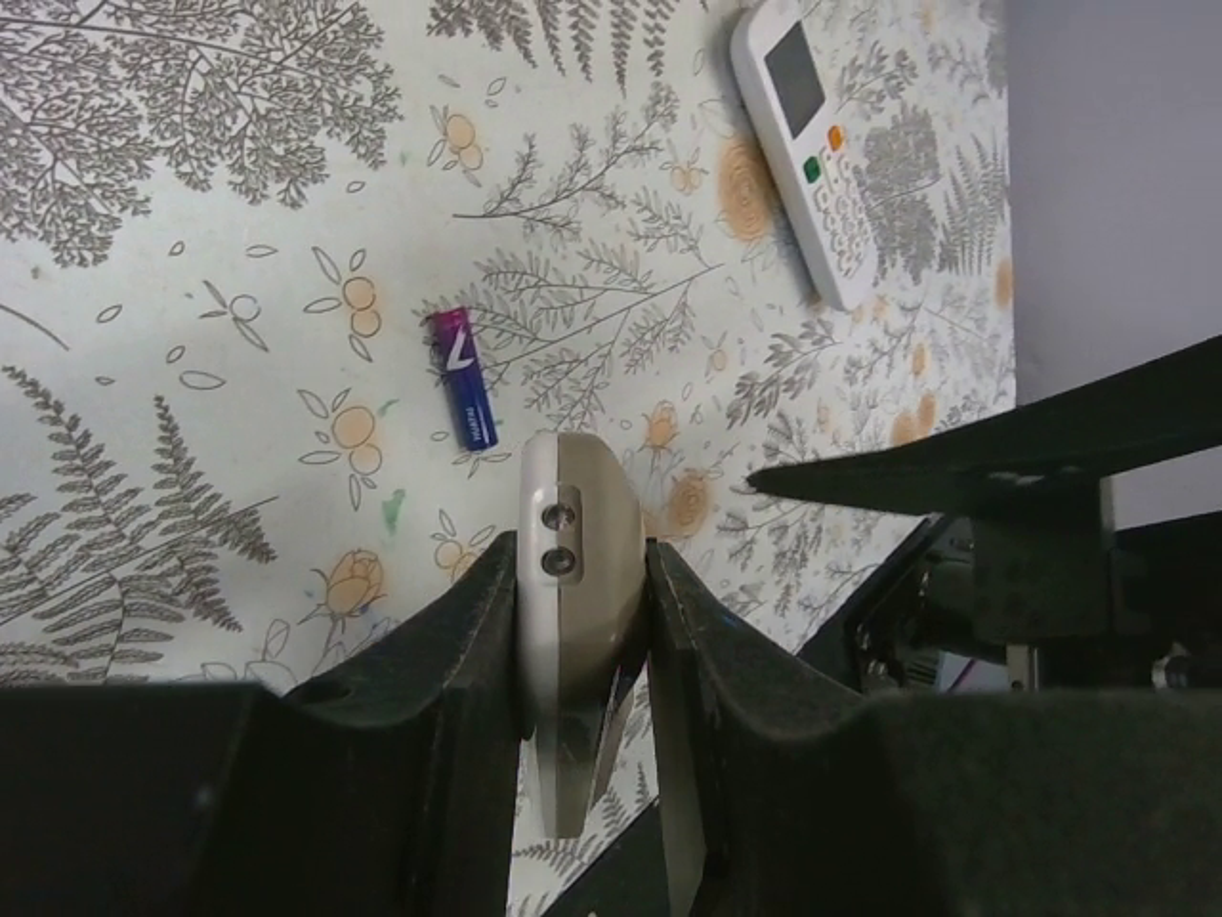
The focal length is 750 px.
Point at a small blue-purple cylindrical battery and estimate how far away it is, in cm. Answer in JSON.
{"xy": [451, 325], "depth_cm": 21.8}
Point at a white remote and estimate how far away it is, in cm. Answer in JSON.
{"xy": [791, 113], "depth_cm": 31.3}
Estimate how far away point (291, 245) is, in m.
0.191
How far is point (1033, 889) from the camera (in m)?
0.029
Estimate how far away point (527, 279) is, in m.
0.246
